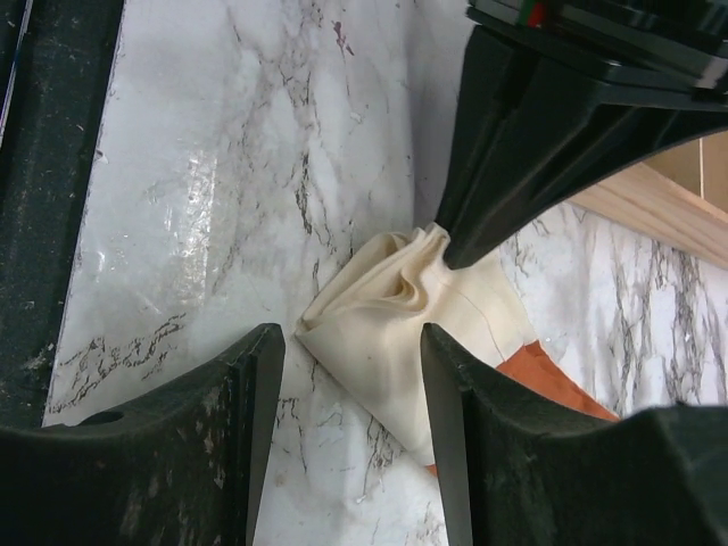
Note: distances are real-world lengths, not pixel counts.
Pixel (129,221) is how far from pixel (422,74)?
14.5 cm

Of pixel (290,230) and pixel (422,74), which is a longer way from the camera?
Pixel (422,74)

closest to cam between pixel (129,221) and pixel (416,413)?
Pixel (129,221)

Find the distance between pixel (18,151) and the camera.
12.1 cm

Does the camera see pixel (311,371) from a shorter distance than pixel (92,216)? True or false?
False

